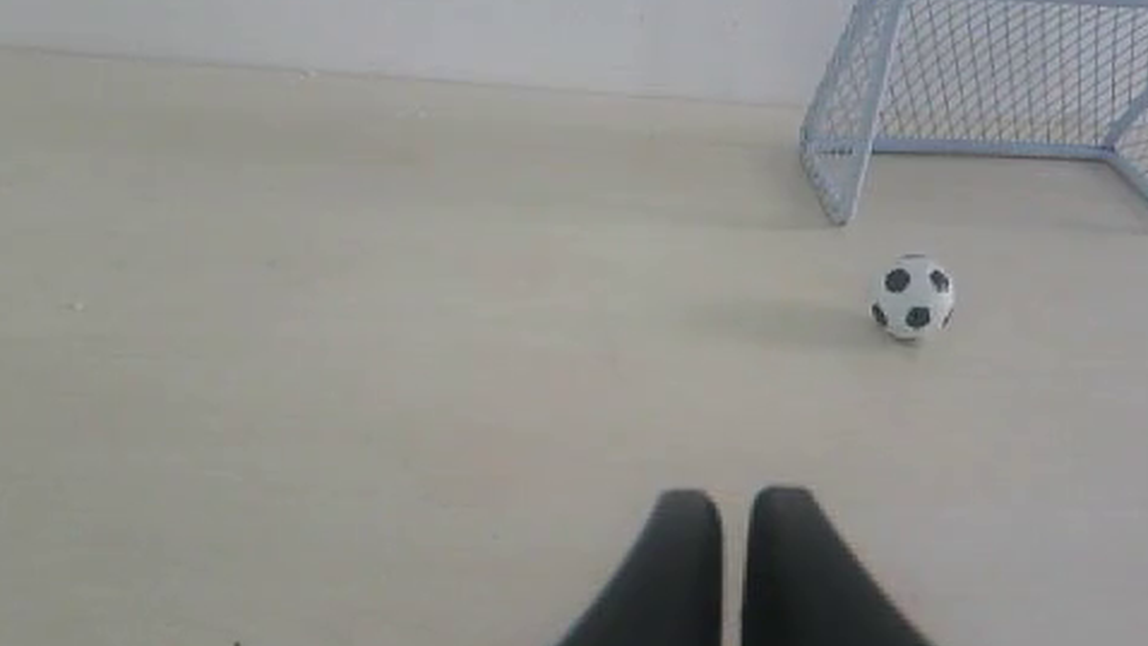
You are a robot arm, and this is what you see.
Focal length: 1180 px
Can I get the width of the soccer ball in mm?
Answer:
33 millimetres
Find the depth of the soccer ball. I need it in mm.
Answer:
495 millimetres
